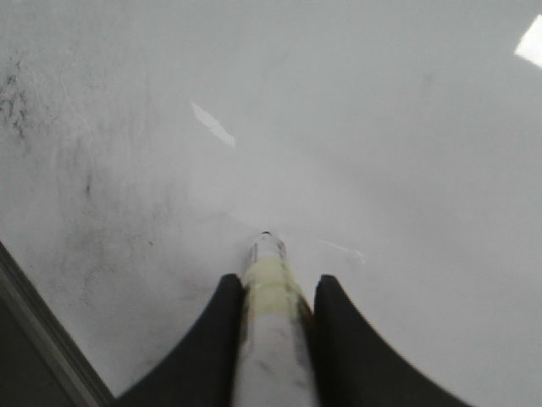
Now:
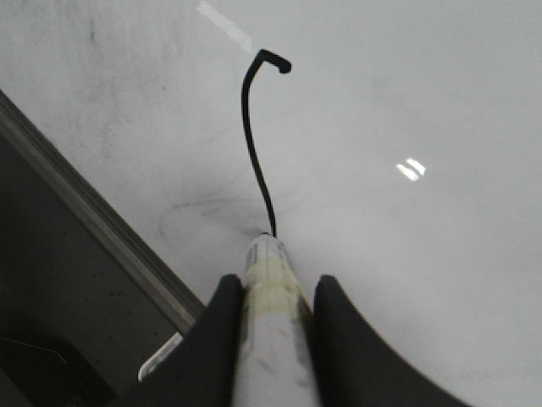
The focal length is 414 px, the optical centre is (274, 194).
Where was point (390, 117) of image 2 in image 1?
[361, 294]
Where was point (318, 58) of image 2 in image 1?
[295, 232]
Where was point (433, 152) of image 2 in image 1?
[401, 332]
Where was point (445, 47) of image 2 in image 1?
[407, 238]
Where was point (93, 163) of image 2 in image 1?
[71, 308]
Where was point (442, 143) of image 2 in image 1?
[409, 325]
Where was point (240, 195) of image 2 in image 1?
hidden
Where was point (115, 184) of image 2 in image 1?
[90, 332]
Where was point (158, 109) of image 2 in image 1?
[143, 262]
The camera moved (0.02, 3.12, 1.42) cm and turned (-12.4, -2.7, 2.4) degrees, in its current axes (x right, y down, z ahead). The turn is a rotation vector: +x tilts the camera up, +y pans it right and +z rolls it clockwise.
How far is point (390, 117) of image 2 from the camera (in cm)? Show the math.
Same point in image 1: (361, 294)
Lens distortion: small
Corrected for the turn = (361, 294) rotated by (12.4, 2.7, -2.4) degrees = (381, 199)
Parallax in y = 199 − 117 = 82 px
Pixels from centre = 199 − 194 = 5 px
Depth = (focal length × move down − pixels from centre × move ahead) / parallax = (414 × 3.12 − 5 × 1.42) / 82 = (1291.68 − 7.1) / 82 = 1284.58 / 82 = 15.7 cm
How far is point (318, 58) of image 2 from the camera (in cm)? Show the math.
Same point in image 1: (295, 232)
Lens distortion: small
Corrected for the turn = (295, 232) rotated by (12.4, 2.7, -2.4) degrees = (315, 141)
Parallax in y = 141 − 58 = 83 px
Pixels from centre = 141 − 194 = -53 px
Depth = (focal length × move down − pixels from centre × move ahead) / parallax = (414 × 3.12 − (-53) × 1.42) / 83 = (1291.68 − (-75.26)) / 83 = 1366.94 / 83 = 16.5 cm
